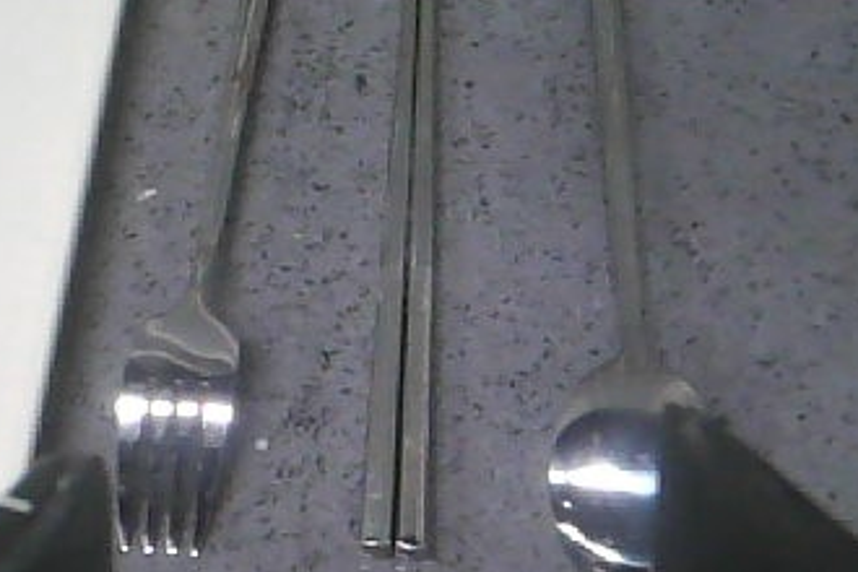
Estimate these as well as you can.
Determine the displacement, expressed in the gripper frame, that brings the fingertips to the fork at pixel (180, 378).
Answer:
In the gripper frame, the offset from the fingertips to the fork at pixel (180, 378) is 5 cm to the left, 7 cm down and 15 cm forward.
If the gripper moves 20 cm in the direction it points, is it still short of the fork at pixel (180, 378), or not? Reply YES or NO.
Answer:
NO
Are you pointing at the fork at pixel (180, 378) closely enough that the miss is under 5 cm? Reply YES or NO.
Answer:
NO
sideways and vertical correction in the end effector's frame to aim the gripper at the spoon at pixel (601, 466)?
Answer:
Move the gripper 5 cm to the right and 8 cm down.
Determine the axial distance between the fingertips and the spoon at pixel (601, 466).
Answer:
The spoon at pixel (601, 466) is 14 cm ahead.
